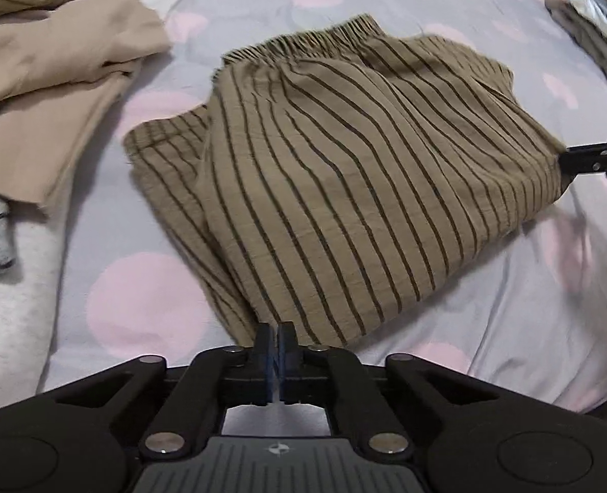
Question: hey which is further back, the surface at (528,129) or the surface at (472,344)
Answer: surface at (528,129)

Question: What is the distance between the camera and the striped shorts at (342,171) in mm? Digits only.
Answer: 195

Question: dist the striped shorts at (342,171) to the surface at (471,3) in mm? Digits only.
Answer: 528

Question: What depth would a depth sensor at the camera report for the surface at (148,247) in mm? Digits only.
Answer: 217

